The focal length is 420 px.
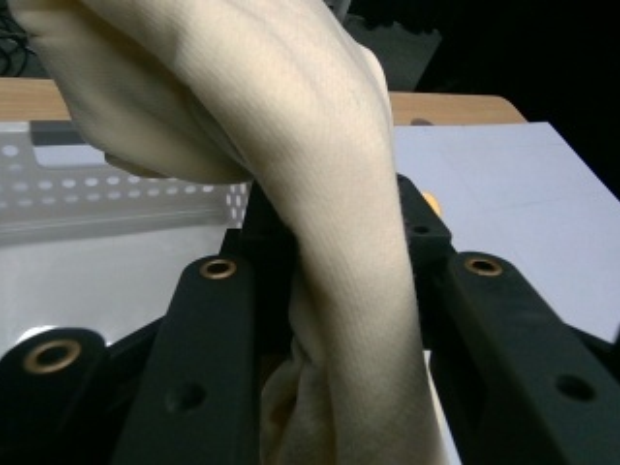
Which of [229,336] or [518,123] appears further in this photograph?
[518,123]

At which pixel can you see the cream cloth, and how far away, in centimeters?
(322, 194), 7.5 centimeters

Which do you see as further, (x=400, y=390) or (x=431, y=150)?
(x=431, y=150)

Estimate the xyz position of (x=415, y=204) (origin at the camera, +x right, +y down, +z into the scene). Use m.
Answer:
(0.026, -0.007, 0.103)

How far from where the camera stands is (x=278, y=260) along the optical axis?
87 mm

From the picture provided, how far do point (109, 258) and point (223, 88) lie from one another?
10.80 inches

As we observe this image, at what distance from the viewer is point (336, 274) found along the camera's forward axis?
0.250ft

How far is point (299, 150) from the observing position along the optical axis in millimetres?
74

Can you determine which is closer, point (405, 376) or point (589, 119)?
point (405, 376)

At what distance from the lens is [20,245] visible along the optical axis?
0.29 metres

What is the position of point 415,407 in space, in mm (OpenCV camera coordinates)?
(20, 33, 78)

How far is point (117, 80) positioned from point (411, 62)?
2.26 meters

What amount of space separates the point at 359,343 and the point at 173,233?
0.29m

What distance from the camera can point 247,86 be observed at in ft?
0.24

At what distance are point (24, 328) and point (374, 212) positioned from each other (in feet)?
0.91

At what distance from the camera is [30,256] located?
0.29 m

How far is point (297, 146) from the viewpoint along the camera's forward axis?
74mm

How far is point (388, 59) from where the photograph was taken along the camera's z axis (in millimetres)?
2071
